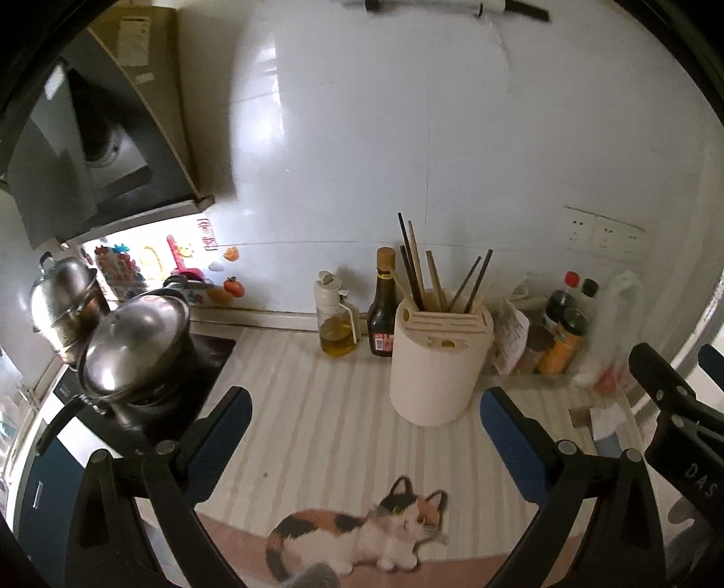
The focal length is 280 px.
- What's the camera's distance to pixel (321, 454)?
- around 41.3 cm
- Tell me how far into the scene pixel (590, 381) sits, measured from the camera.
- around 42.3 cm
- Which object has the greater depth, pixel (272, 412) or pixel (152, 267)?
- pixel (152, 267)
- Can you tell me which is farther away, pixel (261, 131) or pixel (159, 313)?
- pixel (159, 313)
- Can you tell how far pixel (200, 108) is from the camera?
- around 33.0 cm
